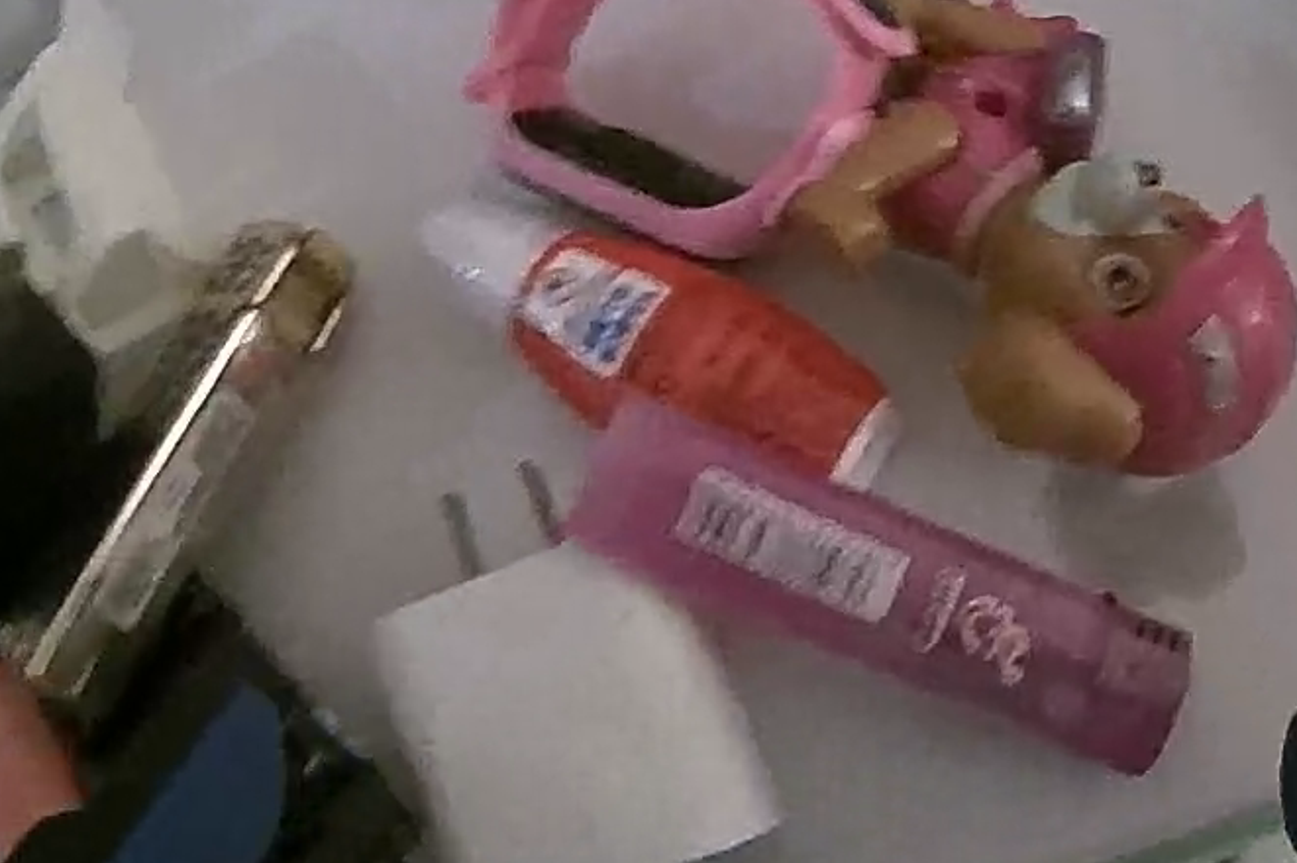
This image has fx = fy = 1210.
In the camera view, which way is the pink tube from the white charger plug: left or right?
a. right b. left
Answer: a
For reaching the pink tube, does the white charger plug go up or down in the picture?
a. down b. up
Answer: b
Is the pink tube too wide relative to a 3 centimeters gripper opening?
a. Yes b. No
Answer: b
